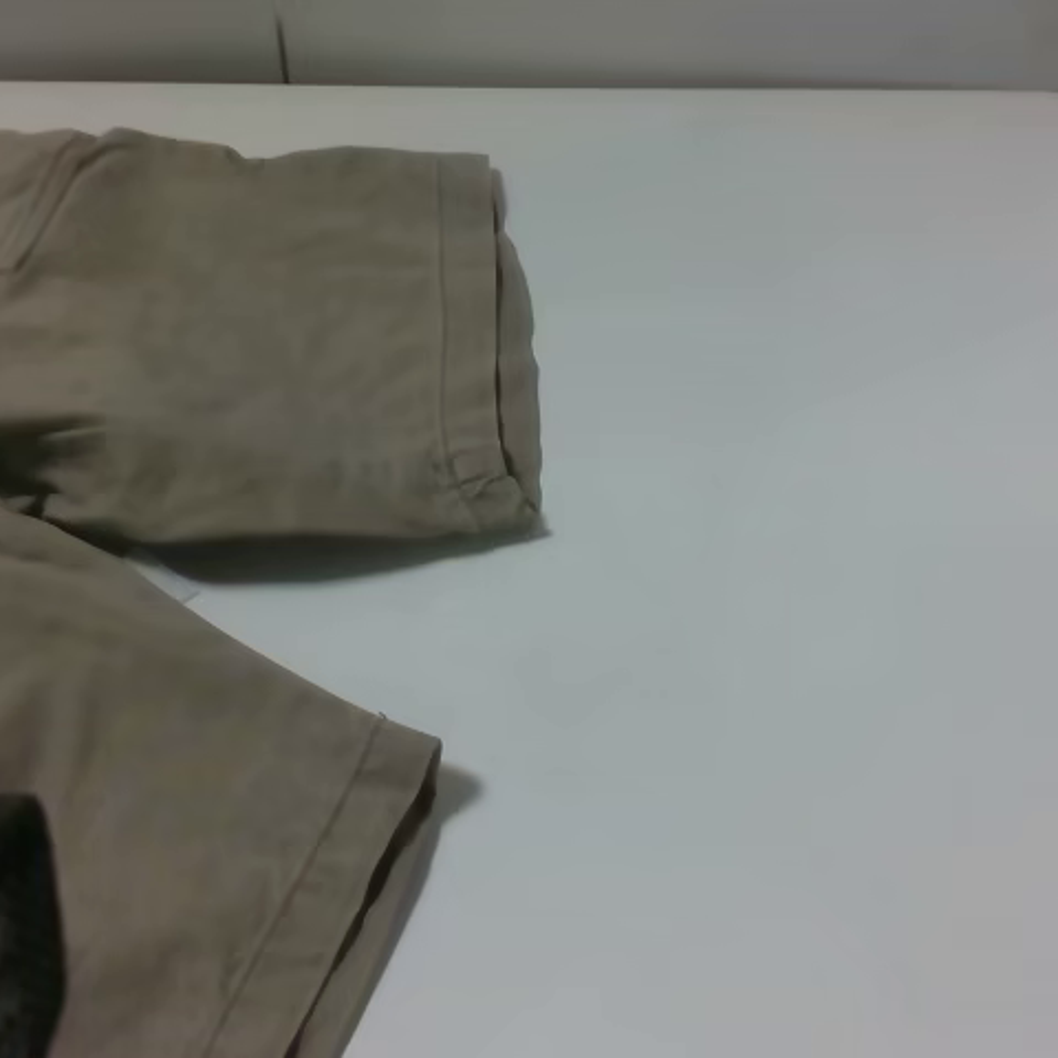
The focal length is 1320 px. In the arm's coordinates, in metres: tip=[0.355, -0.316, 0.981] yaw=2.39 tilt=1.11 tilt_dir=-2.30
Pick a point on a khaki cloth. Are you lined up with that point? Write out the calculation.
Khaki cloth: at (120, 336)
Where the gripper would land if it went straight down: below the picture
Offset right in the picture ≈ -0.158 m
Offset up in the picture ≈ 0.314 m
Picture right, in the arm's axes = (cos(yaw), sin(yaw)) = (cos(2.39), sin(2.39)) = (-0.731, 0.683)
Picture up, in the arm's axes = (-sin(yaw), cos(yaw)) = (-0.683, -0.731)
Move = offset right · picture right + offset up · picture up = -0.158 · (-0.731, 0.683) + 0.314 · (-0.683, -0.731) = (-0.099, -0.337) m
Target = tip + move = (0.355, -0.316) + (-0.099, -0.337) = (0.256, -0.653) m
Distance to move = √((-0.099)² + (-0.337)²) = 0.351 m
Lined up (within 0.02 m)? 0.351 ≥ 0.02, so no
